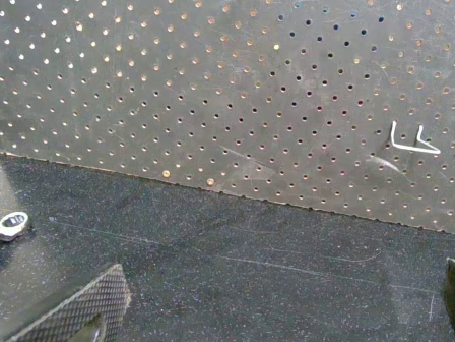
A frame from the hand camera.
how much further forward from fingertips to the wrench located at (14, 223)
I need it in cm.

The forward distance from the fingertips along the gripper's axis to the wrench located at (14, 223) is 15.1 cm.

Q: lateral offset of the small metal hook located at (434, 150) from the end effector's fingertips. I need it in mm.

Taken left-right from the claw, the small metal hook located at (434, 150) is located 139 mm to the right.

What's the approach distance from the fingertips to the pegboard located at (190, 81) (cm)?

Only counting the approach direction, the pegboard located at (190, 81) is forward of the fingertip plane by 25.5 cm.

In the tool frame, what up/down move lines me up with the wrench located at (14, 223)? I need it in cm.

The up/down move of the end effector in its own frame that lines it up with the wrench located at (14, 223) is 10.9 cm down.

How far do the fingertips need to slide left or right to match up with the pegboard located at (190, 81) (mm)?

To line the gripper up with the pegboard located at (190, 81), it needs to move 105 mm to the left.

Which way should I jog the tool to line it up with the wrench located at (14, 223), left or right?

The lateral correction needed for the wrench located at (14, 223) is to the left.

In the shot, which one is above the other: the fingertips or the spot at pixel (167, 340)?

In the shot, the fingertips are above the spot at pixel (167, 340).

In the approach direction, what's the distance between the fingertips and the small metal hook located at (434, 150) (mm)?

The approach depth from the fingertips to the small metal hook located at (434, 150) is about 231 mm.

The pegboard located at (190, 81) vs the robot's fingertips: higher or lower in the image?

In the image, the pegboard located at (190, 81) appears higher than the robot's fingertips.

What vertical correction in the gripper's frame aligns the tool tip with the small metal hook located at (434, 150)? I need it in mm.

The up/down move of the end effector in its own frame that lines it up with the small metal hook located at (434, 150) is 61 mm down.

